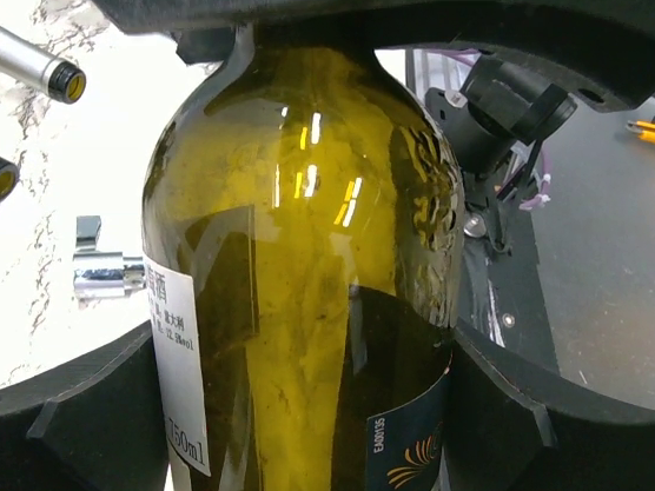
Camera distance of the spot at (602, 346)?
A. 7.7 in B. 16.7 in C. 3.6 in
B. 16.7 in

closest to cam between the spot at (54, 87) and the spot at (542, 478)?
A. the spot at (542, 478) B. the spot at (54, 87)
A. the spot at (542, 478)

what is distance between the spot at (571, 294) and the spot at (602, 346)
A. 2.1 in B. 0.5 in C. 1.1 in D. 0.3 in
A. 2.1 in

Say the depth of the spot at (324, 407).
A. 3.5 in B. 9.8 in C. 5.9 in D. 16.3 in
A. 3.5 in

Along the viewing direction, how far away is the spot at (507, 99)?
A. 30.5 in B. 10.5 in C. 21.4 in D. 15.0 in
D. 15.0 in

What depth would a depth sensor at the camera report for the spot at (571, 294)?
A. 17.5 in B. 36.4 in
A. 17.5 in

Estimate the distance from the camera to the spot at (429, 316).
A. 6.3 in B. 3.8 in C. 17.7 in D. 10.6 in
B. 3.8 in

